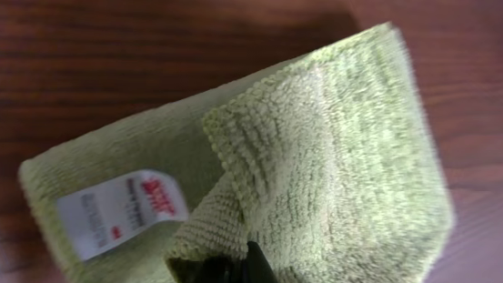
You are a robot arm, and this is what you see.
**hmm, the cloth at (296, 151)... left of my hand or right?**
right

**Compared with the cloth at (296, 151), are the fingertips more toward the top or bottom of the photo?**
bottom

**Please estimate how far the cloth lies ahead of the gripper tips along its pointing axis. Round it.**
3 centimetres

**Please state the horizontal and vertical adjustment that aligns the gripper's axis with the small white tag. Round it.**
left 3 centimetres, then up 2 centimetres

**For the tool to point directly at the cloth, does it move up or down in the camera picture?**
up

